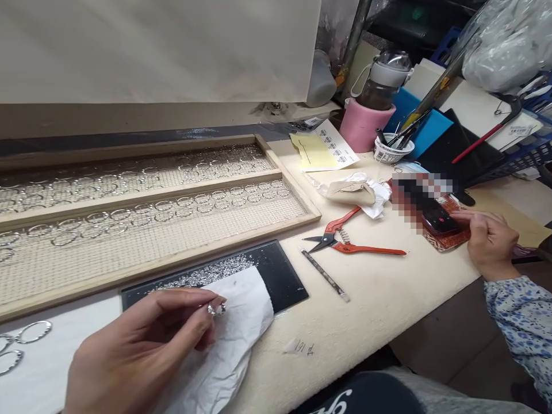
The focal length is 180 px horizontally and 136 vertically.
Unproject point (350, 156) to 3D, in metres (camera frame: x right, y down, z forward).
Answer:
(0.163, -0.148, 0.375)

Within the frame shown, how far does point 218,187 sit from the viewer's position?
32.7cm

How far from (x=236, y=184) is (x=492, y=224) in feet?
1.349

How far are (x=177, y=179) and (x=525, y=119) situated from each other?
1.824 ft

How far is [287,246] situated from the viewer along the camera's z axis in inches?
10.80

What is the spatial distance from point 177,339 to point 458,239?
1.340ft

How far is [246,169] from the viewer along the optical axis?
0.368 m

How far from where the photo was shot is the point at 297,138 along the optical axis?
438 millimetres

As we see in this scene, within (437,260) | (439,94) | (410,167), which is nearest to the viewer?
(437,260)

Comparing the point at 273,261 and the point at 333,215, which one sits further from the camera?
the point at 333,215

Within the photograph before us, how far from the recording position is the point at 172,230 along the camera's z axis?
0.298 metres

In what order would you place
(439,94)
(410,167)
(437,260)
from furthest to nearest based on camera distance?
1. (410,167)
2. (439,94)
3. (437,260)

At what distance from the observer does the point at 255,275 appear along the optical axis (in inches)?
9.80

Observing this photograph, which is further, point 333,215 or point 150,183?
point 150,183

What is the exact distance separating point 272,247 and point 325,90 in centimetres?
56.0

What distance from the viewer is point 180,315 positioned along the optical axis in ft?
0.666

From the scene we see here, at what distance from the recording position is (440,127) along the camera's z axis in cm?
29.3

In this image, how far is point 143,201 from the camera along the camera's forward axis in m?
0.323

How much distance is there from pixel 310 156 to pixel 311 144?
57mm

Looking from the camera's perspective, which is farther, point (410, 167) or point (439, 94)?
point (410, 167)

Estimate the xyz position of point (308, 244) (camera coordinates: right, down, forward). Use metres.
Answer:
(0.050, 0.075, 0.271)

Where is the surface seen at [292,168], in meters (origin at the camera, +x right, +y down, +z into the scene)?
(0.035, -0.104, 0.377)

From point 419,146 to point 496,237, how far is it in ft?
0.964
